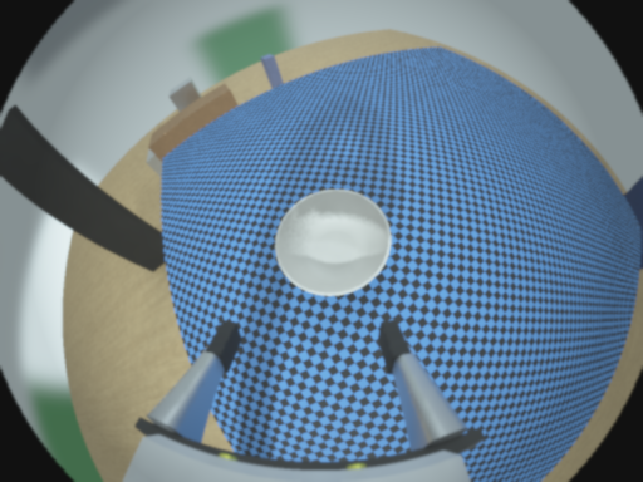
Q: Let me know whether the bowl near (333, 242) is farther from the camera than 45 cm. True or false?
A: False
Q: farther from camera: the spot at (528, 265) than the spot at (487, 153)? True or false?
A: False
Q: how about the spot at (146, 339), is it farther than 75 cm from the camera
True or false?
A: True
Q: What's the camera depth reading for the spot at (270, 198)?
A: I'd estimate 34.4 cm.
Q: Which is farther away in this picture, the spot at (215, 208) or the spot at (239, 398)?
A: That's the spot at (215, 208).
